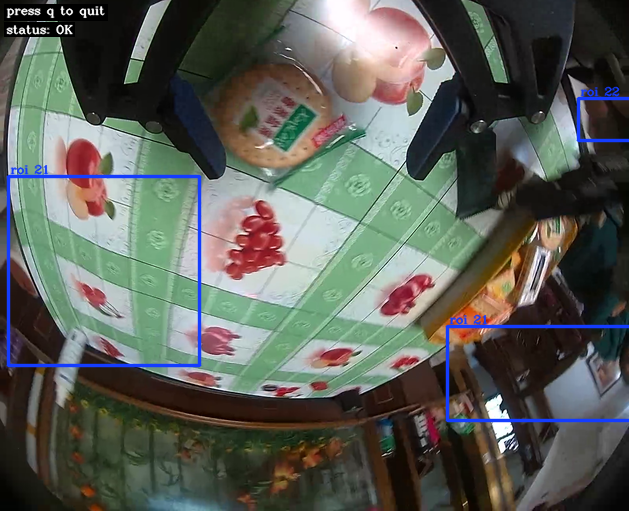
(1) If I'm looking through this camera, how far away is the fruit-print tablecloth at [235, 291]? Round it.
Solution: 25 cm.
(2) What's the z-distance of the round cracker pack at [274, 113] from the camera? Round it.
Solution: 13 cm.
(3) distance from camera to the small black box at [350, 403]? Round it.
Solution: 52 cm.
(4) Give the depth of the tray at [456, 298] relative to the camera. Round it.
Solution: 29 cm.
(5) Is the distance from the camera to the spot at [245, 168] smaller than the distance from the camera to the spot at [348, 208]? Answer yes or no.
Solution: Yes.
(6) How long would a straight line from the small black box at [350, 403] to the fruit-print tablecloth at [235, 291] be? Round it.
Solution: 48 cm.
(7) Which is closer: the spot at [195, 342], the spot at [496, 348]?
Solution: The spot at [195, 342].
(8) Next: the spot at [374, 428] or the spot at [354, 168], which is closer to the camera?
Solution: The spot at [354, 168].
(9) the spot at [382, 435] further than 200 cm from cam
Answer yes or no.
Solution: No.
